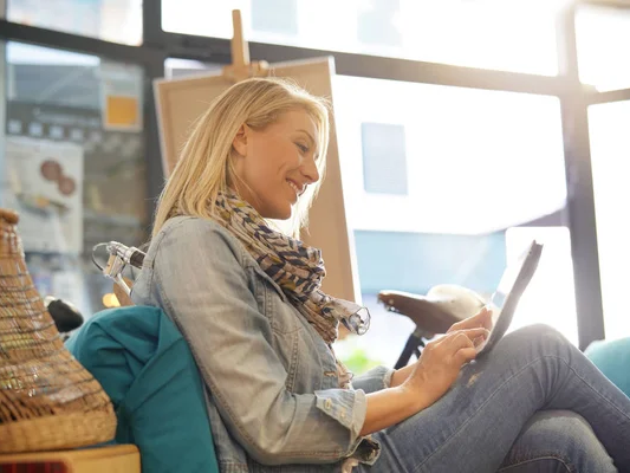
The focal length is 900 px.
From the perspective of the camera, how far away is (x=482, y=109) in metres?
4.30

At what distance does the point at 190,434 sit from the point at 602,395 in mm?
774

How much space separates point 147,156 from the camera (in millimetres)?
3575

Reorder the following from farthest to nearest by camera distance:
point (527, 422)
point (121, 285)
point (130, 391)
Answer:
point (121, 285) → point (527, 422) → point (130, 391)

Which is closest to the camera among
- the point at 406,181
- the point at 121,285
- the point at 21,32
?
the point at 121,285

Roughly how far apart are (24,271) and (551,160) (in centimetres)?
362

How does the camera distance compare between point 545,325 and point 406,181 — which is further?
point 406,181

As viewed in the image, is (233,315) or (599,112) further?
(599,112)

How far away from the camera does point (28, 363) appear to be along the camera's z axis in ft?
3.76

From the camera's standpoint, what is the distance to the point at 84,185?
347cm

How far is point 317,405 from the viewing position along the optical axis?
4.52 ft

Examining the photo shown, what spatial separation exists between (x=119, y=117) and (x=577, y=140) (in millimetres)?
2167

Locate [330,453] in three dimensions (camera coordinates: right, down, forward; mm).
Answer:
(24, 334, 1385)

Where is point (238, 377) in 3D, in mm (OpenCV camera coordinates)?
(-113, 208, 1328)

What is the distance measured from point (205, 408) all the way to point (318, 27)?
288 centimetres

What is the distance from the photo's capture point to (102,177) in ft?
11.5

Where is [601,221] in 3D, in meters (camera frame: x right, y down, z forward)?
(1.40, -0.07, 4.37)

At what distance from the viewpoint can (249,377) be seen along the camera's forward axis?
1330 millimetres

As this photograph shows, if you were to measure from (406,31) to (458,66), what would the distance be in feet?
0.95

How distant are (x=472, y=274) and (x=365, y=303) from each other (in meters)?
0.57

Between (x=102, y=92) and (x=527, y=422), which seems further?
(x=102, y=92)

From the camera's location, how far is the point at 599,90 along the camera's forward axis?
4.41 m

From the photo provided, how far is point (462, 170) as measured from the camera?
431 centimetres
